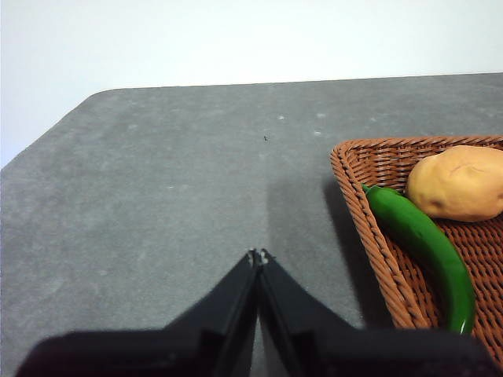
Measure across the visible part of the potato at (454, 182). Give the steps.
Physical size ~ 6.2 cm
Edges: (454, 147), (454, 219)
Apparent size = 219 - 147 = 72 px
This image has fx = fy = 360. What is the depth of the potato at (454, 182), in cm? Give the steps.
Distance from the camera = focal length * physical size / apparent size = 360 * 6.2 / 72 = 31.0 cm
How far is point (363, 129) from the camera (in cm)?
52.9
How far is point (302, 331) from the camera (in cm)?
7.3
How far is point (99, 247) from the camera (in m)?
0.324
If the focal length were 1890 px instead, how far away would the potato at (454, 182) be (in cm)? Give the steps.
Distance from the camera = focal length * physical size / apparent size = 1890 * 6.2 / 72 = 162.8 cm
